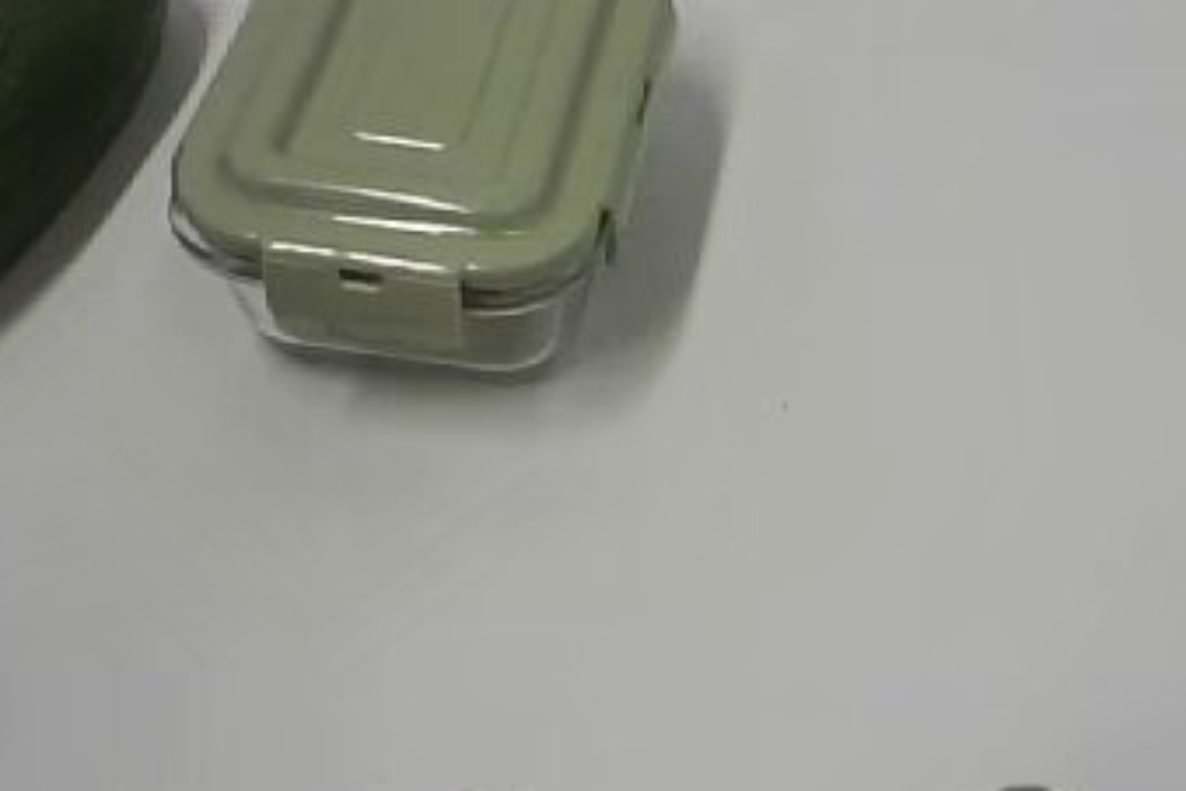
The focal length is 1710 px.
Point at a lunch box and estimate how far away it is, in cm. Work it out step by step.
Pixel: (428, 117)
Endpoints: (217, 70), (634, 174)
Apparent size = √((634 - 217)² + (174 - 70)²) = 430 px
Physical size ≈ 10.6 cm
Distance = focal length · physical size / apparent size = 1710 · 10.6 / 430 = 42.2 cm
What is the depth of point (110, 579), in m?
0.40
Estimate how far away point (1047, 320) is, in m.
0.46
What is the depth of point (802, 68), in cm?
51.0
